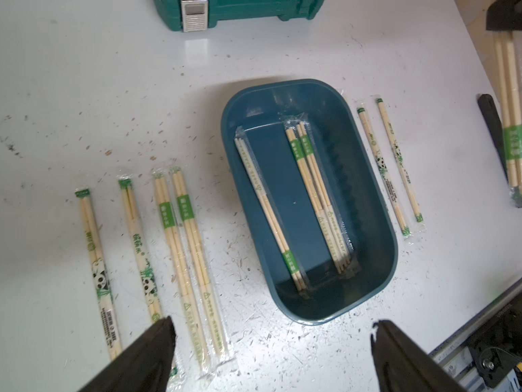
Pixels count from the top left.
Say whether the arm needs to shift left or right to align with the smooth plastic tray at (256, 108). Left.
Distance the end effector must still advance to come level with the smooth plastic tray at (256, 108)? 23.4 cm.
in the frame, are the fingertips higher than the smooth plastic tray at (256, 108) No.
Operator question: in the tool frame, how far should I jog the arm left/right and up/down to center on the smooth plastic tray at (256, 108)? 2.3 cm left, 5.9 cm up.
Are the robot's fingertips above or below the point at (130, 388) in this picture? Above.
